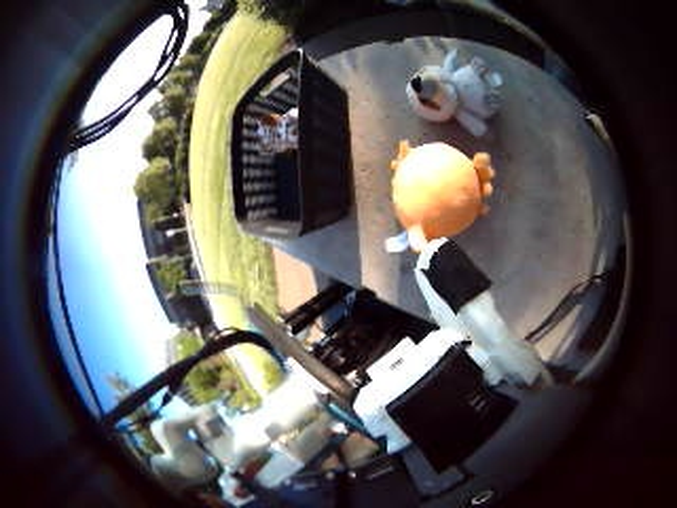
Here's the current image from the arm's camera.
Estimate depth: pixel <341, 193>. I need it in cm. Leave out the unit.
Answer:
29.6
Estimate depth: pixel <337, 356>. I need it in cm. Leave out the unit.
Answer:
50.4
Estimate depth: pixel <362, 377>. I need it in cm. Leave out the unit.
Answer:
27.1
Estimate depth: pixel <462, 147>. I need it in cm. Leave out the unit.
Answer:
17.6
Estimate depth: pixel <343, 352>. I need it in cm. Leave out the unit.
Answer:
50.4
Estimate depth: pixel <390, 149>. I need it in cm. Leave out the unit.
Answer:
24.8
